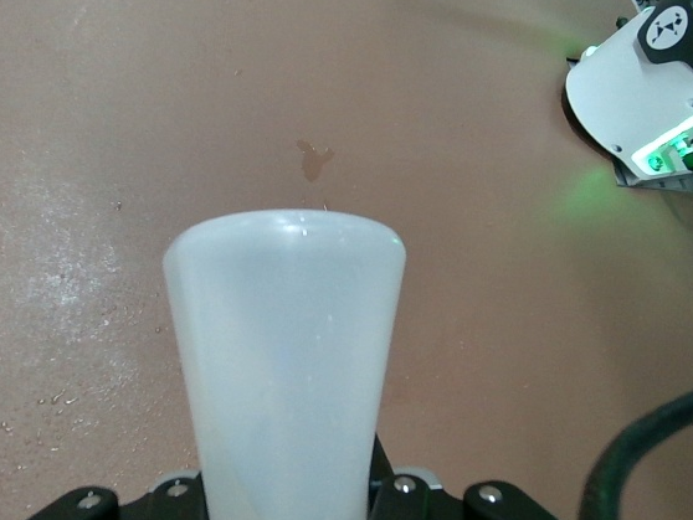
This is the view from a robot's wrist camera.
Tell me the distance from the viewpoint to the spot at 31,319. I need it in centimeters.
27.5
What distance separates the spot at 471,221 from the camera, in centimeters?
43.4
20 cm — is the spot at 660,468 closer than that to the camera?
No.
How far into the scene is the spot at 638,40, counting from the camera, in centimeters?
48.9
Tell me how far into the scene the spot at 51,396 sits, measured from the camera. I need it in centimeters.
26.3
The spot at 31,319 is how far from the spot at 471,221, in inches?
13.5
